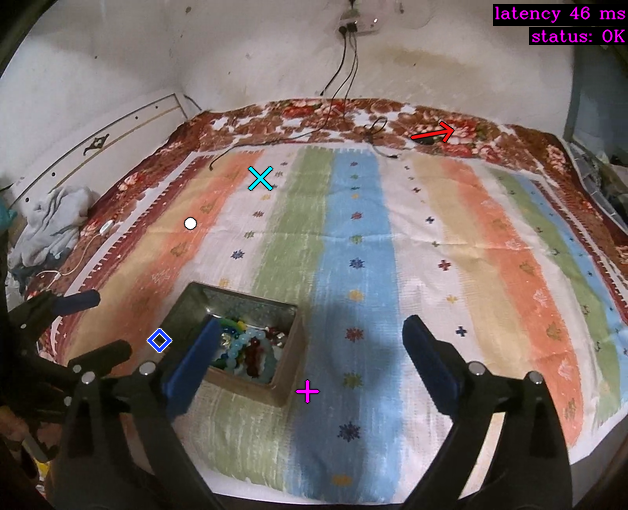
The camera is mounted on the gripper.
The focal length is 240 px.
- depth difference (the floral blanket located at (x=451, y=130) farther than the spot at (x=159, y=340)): 0.523 metres
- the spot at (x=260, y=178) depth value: 0.575 metres
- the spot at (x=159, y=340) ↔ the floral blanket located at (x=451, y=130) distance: 1.038 metres
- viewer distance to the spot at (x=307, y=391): 0.225 metres
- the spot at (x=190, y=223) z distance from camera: 0.461 metres
